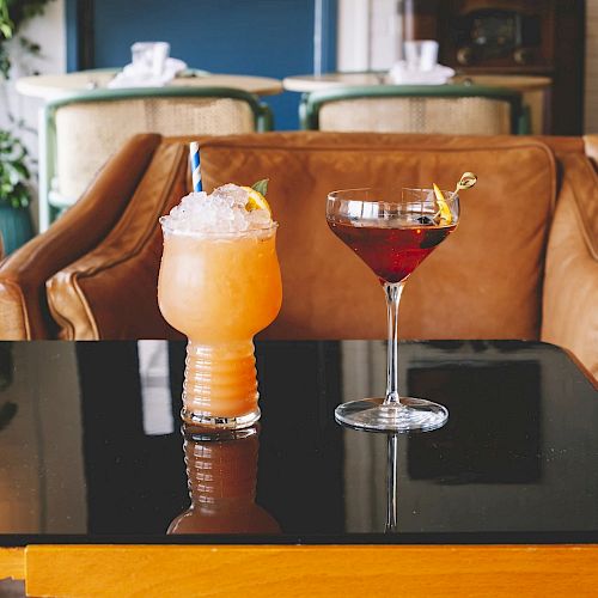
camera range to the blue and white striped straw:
4.7 ft
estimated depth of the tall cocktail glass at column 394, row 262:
4.7 ft
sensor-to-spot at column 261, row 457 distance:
4.4 ft
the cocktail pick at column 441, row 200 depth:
4.7 ft
